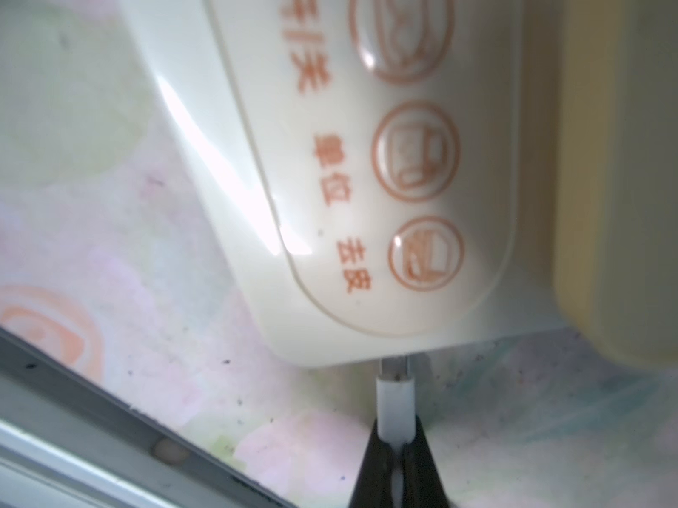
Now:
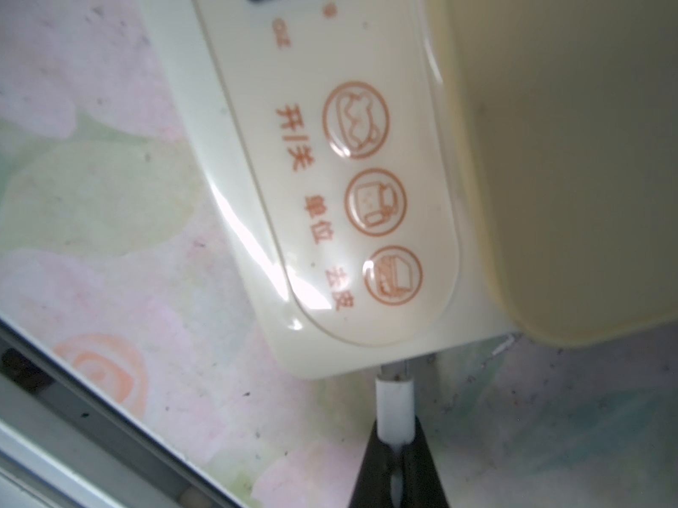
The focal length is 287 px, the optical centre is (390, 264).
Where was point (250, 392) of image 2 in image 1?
[230, 360]
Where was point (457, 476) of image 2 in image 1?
[449, 444]
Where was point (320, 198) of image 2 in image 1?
[337, 139]
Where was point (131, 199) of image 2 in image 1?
[46, 106]
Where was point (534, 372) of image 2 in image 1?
[546, 353]
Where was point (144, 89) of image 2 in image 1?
out of view
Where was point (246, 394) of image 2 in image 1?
[225, 362]
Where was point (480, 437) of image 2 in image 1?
[478, 411]
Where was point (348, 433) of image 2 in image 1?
[341, 404]
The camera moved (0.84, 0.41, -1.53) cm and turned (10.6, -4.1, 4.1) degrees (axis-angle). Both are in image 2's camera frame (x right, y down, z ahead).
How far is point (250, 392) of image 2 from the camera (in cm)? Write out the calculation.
In image 1: (230, 360)
Lens distortion: small, but non-square pixels can throw off triangulation
Depth: about 9.2 cm
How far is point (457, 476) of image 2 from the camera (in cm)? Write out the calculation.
In image 1: (449, 444)
Lens distortion: small, but non-square pixels can throw off triangulation
Depth: about 10.1 cm
